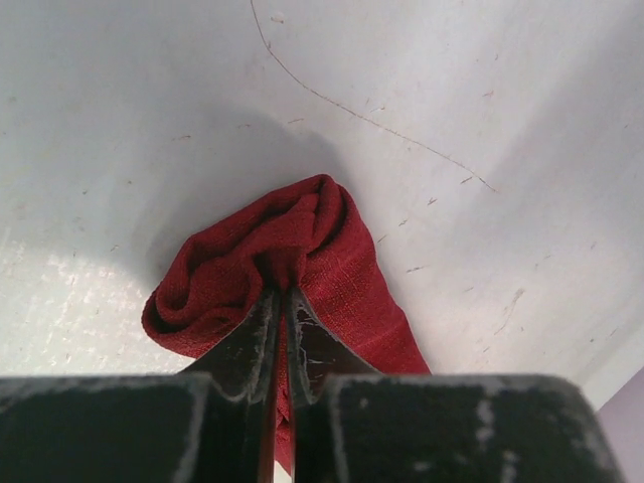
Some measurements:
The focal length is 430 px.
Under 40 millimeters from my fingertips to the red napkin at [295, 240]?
Yes

